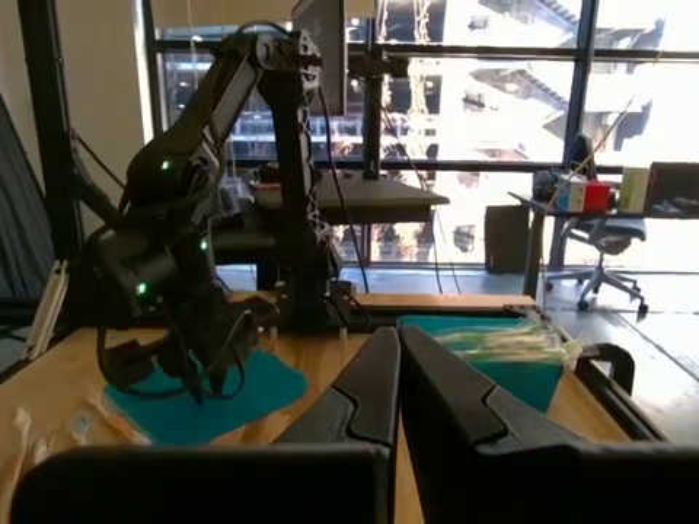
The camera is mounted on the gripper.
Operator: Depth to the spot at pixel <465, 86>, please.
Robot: approx. 342 centimetres
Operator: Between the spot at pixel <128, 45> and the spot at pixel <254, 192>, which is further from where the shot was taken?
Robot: the spot at pixel <128, 45>
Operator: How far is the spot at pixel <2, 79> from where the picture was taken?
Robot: approx. 298 centimetres
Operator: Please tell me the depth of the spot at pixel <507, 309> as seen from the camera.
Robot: approx. 78 centimetres
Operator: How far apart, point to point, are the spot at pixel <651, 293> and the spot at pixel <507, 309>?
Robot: approx. 316 centimetres
